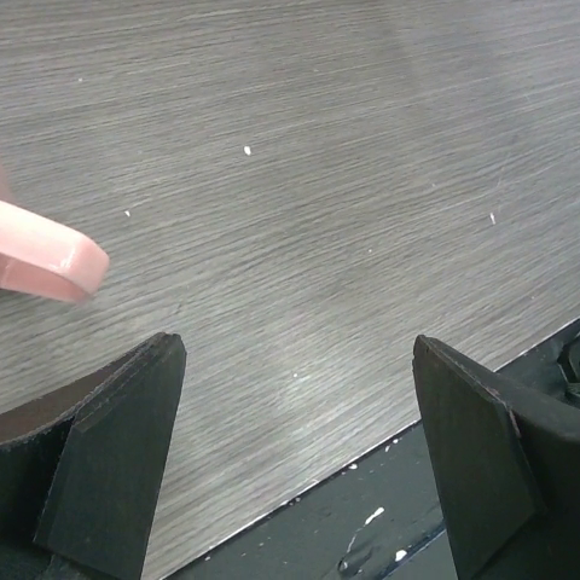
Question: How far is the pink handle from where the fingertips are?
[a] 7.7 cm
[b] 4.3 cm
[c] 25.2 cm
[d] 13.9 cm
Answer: [a]

